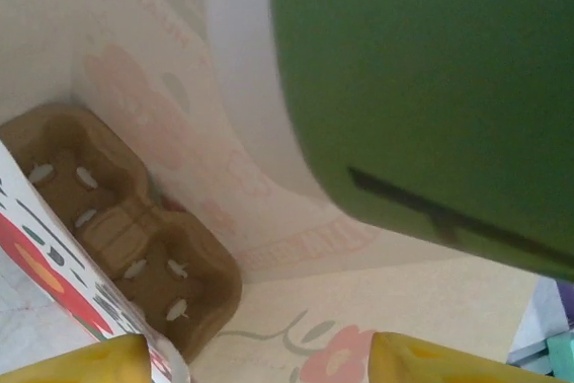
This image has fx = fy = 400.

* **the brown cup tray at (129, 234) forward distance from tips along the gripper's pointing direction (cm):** 20.0
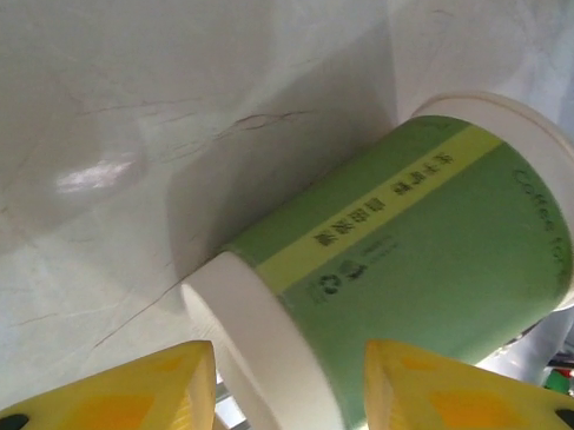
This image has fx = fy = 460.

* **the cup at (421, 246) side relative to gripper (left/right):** right
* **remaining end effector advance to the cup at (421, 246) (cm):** 3.4
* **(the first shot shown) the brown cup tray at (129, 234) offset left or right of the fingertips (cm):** left: 9.8
